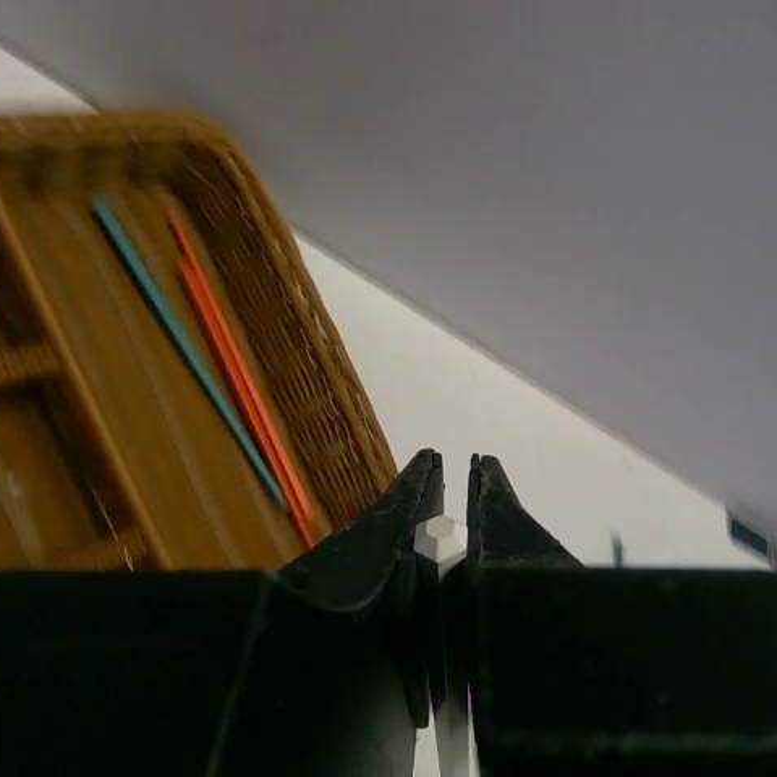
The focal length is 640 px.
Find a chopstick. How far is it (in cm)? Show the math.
Pixel: (102, 211)
Edge pixels: (94, 198), (286, 509)
Span in the image = sqrt((286 - 94)**2 + (509 - 198)**2) = 365 px
True span ~ 19.4 cm
Distance = focal length * true span / span in the image = 640 * 19.4 / 365 = 34.0 cm
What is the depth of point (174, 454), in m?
0.329
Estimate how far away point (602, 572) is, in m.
0.035
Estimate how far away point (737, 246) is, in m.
0.380
